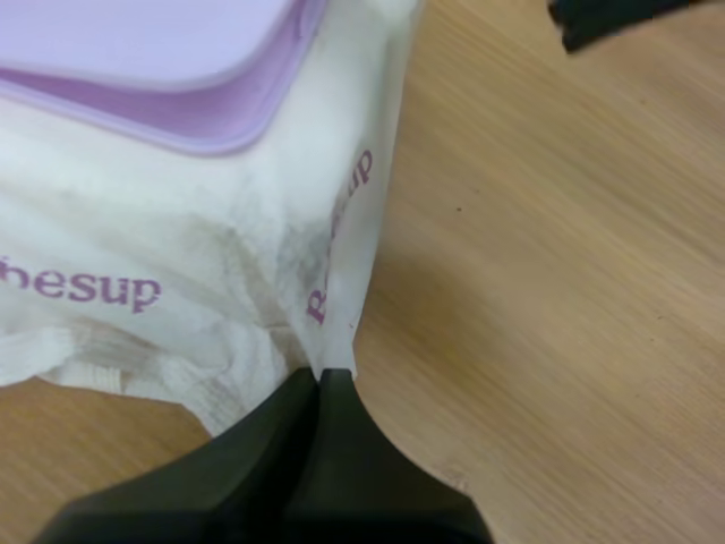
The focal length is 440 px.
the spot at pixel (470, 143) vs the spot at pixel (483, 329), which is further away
the spot at pixel (470, 143)
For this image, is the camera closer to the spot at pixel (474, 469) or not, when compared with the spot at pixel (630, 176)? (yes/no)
yes
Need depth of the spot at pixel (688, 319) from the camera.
approximately 0.206 m
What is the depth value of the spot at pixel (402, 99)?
approximately 0.221 m
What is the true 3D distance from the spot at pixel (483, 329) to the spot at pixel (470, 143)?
approximately 0.096 m
